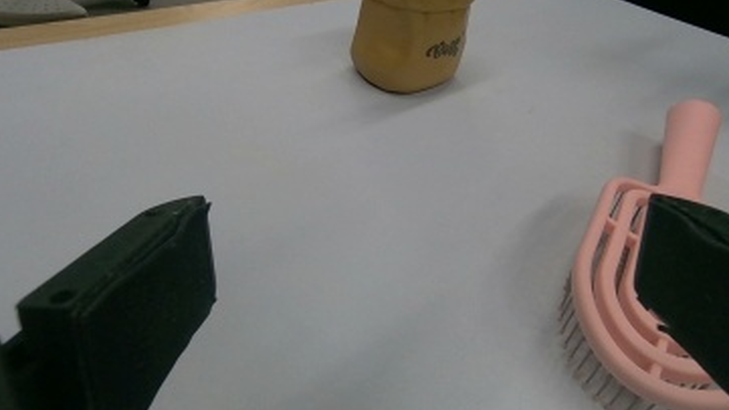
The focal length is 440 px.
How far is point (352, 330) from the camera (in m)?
0.169
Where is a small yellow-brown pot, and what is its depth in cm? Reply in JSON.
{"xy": [410, 21], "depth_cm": 28.1}
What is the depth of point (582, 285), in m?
0.160
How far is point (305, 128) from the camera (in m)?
0.271
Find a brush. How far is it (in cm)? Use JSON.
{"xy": [637, 372], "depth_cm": 14.2}
